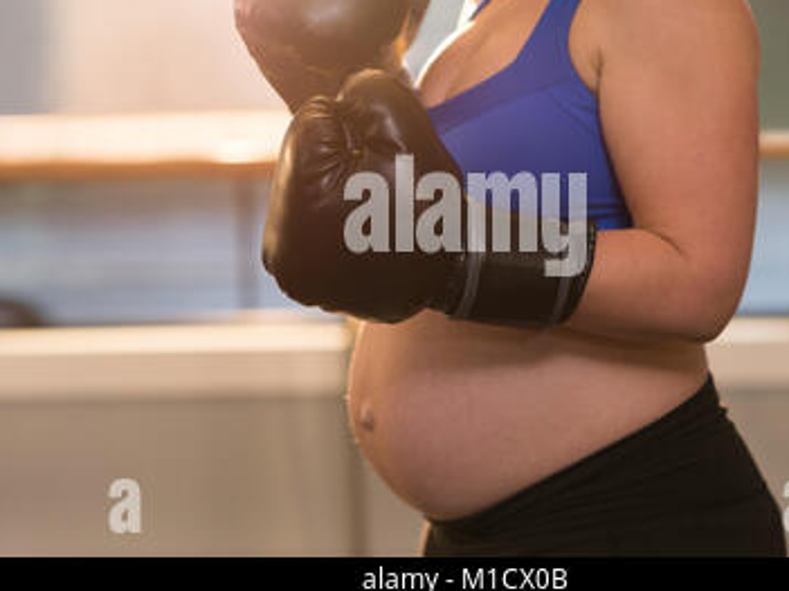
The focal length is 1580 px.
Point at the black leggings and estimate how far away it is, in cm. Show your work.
Pixel: (635, 497)
Edges: (428, 538), (760, 475)
Span in the image = √((760 − 428)² + (538 − 475)²) = 338 px
Actual span ≈ 28.5 cm
Depth = focal length × actual span / span in the image = 1580 × 28.5 / 338 = 133.2 cm
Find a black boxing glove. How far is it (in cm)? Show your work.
Pixel: (394, 234)
Edges: (279, 156), (572, 311)
Span in the image = √((572 − 279)² + (311 − 156)²) = 331 px
Actual span ≈ 26.4 cm
Depth = focal length × actual span / span in the image = 1580 × 26.4 / 331 = 126.0 cm
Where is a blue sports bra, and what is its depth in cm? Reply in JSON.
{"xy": [542, 99], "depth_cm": 129.7}
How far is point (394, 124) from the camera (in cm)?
126.8
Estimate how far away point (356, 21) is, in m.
1.508
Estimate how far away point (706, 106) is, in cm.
124.1
